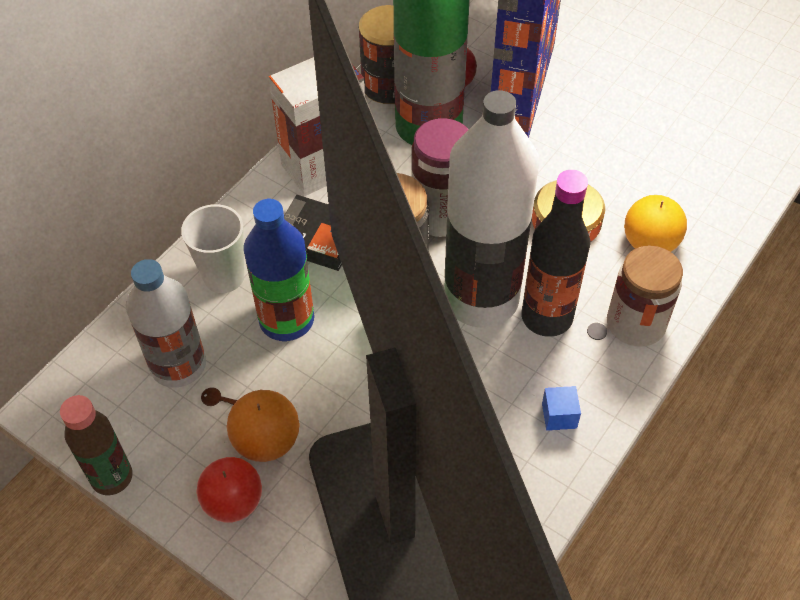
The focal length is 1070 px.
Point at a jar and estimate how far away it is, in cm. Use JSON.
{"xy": [644, 295], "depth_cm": 111.7}
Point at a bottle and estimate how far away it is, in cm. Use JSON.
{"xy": [489, 215], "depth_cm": 104.9}
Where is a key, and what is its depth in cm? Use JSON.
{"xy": [214, 397], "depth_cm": 116.1}
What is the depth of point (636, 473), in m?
1.859
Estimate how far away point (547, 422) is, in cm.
112.6
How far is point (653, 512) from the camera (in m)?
1.818
